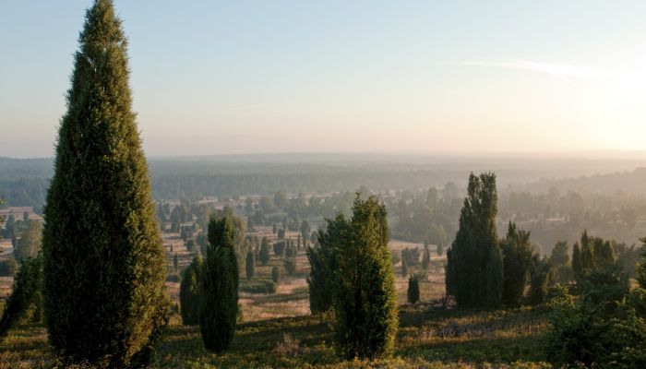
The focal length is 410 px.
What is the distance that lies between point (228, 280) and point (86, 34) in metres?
12.8

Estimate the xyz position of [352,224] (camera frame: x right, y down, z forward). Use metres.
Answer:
(1.23, 1.70, 17.41)

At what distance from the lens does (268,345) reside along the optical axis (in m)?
22.6

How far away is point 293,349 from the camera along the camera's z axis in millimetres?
21422

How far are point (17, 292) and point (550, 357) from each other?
19523 mm

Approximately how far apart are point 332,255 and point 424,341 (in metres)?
8.69

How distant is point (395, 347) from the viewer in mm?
22062

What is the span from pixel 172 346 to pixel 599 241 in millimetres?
43590

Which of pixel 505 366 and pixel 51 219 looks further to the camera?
pixel 505 366

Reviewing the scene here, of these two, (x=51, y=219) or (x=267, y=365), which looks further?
(x=267, y=365)

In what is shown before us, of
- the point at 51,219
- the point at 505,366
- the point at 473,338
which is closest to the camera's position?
the point at 51,219

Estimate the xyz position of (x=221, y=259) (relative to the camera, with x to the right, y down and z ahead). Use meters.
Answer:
(-5.27, 3.89, 21.19)

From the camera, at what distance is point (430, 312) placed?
37250 millimetres

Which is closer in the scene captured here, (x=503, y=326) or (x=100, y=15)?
(x=100, y=15)

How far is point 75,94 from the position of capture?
13562 millimetres

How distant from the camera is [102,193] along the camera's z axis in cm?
1305

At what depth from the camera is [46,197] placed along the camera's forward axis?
13.2m

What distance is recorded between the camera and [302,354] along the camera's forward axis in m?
20.2

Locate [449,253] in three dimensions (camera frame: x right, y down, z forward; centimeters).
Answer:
(1351, 732, 4366)

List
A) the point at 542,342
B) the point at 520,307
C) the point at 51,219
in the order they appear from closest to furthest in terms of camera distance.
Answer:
1. the point at 51,219
2. the point at 542,342
3. the point at 520,307

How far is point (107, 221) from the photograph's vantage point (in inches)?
511

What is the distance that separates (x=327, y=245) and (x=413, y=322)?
9.36 metres

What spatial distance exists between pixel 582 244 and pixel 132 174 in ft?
156
